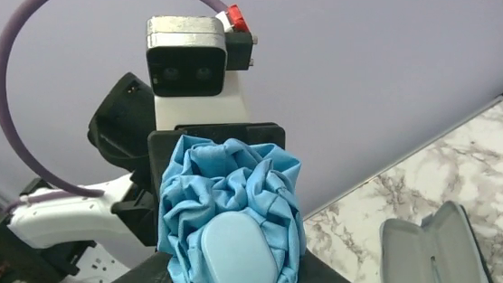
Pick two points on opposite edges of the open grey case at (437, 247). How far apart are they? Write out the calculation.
True size ≈ 13.9 cm
Edges: (381, 247), (478, 247)
Size in pixels = 478 − 381 = 97 px
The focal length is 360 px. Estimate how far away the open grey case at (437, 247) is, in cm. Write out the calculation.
Distance from the camera = focal length × true size / size in pixels = 360 × 13.9 / 97 = 51.6 cm
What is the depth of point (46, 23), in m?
0.583
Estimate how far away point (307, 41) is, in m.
0.667
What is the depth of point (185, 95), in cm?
21.2
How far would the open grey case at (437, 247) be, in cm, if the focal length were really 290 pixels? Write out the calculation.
Distance from the camera = focal length × true size / size in pixels = 290 × 13.9 / 97 = 41.6 cm
